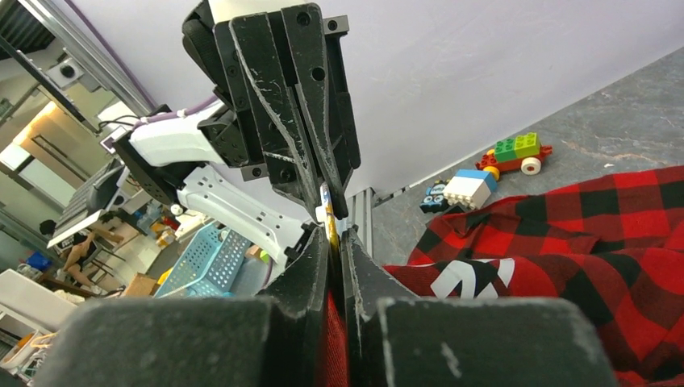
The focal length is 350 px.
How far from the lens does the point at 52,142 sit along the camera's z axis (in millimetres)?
4672

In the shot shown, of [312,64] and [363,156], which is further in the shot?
[363,156]

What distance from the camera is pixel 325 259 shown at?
0.345ft

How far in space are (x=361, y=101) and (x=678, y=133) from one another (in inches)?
19.42

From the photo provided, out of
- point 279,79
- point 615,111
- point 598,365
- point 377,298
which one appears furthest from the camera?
point 615,111

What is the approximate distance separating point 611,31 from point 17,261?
6.036m

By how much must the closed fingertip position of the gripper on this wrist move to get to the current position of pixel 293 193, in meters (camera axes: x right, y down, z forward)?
(-0.025, -0.017, 0.051)

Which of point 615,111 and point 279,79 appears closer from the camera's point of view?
point 279,79

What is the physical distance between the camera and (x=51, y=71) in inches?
26.16

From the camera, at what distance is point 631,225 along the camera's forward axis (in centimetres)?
39.7

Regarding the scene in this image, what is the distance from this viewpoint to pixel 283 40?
193 millimetres

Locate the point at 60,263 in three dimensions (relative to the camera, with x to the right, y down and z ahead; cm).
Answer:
(-376.9, 92.5, 465.8)

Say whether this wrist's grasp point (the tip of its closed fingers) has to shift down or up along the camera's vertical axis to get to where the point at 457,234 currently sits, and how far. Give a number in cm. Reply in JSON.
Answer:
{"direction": "down", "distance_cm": 4.2}

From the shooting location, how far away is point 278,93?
18.3 cm

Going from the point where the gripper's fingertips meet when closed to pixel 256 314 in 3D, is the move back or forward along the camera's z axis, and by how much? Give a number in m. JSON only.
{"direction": "back", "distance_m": 0.115}

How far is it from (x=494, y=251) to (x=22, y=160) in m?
5.930

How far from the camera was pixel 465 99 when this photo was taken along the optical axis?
2.316 ft

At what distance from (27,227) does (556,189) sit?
19.575 ft

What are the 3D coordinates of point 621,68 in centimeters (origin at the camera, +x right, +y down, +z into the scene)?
(53.3, -23.8, 65.5)

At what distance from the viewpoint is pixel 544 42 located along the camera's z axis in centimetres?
63.8

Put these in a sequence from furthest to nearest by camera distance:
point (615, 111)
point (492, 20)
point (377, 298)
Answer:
point (492, 20) > point (615, 111) > point (377, 298)

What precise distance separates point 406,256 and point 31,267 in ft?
18.545

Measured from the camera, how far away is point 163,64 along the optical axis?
700mm

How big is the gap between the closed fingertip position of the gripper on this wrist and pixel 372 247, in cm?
52.1

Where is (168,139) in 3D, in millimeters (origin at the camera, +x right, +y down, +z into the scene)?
(-208, -67, 421)

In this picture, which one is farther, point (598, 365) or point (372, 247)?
point (372, 247)

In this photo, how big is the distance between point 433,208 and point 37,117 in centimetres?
588.4
